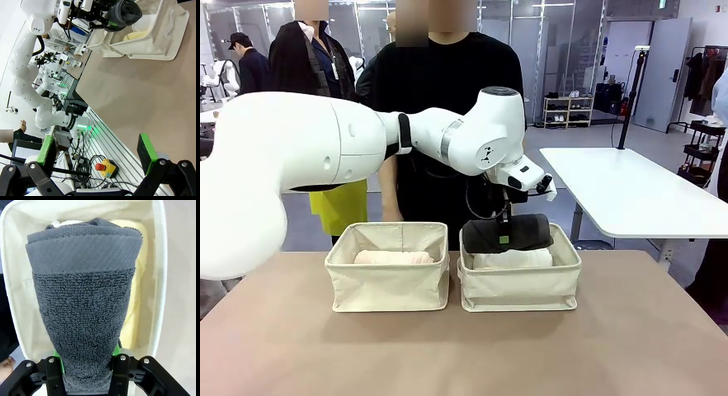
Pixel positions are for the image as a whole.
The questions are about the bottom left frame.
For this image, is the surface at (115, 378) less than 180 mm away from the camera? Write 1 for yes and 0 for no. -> 1
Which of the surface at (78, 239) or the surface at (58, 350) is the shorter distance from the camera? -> the surface at (78, 239)
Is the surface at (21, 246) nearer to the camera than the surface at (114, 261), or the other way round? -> the surface at (114, 261)
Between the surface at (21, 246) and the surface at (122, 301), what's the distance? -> 201 mm
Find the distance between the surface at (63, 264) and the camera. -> 66 mm
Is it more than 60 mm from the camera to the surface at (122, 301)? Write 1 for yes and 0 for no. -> 1
